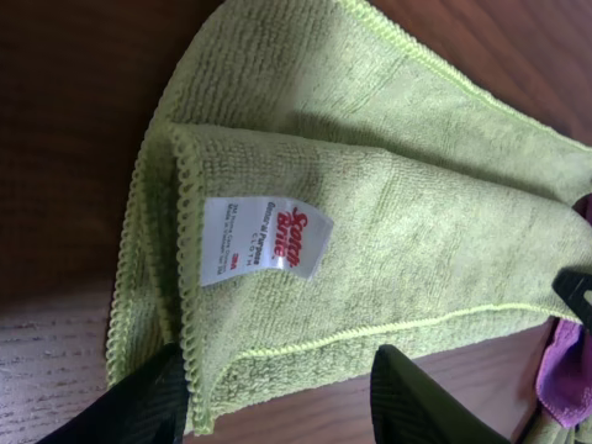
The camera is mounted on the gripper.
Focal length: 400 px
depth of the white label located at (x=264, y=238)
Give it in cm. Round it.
About 11 cm.
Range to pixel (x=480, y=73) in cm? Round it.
About 19 cm.
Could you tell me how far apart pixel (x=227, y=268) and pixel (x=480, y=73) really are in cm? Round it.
About 16 cm.
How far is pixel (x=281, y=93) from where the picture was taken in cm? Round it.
About 11 cm.
